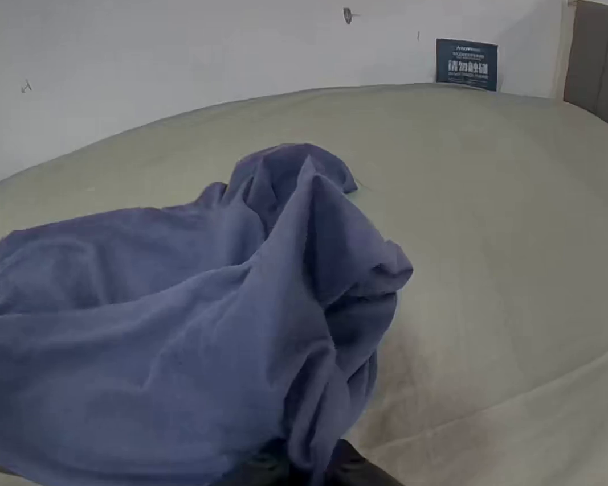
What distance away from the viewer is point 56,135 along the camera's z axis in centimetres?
83.7

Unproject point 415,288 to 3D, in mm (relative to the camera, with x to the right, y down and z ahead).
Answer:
(81, 31, 222)

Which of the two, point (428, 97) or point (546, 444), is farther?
point (428, 97)

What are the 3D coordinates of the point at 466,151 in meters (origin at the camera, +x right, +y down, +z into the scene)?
(0.211, -0.129, 0.388)

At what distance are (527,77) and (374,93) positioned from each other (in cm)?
49.7

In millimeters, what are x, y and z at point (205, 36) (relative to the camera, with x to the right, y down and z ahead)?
(-246, -536, 707)

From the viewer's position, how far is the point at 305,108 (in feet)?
2.013

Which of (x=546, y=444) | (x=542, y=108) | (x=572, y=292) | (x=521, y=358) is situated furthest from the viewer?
(x=542, y=108)

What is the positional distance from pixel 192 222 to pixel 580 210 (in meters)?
0.391

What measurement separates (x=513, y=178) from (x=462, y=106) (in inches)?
12.29

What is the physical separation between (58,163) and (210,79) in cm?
50.7

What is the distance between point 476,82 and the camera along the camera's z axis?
0.748 metres

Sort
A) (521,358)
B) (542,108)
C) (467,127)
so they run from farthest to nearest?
(542,108)
(467,127)
(521,358)

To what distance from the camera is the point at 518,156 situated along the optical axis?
1.213ft

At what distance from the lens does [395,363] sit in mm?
181

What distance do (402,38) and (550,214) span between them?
65.8cm

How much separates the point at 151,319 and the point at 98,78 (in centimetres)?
92.1

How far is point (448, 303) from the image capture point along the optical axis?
0.683 ft

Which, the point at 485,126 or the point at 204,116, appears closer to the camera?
the point at 485,126

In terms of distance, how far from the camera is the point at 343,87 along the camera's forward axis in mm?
751

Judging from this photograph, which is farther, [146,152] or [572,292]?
[146,152]

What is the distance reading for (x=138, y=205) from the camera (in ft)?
1.275

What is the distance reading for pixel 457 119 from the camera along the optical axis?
0.491 meters
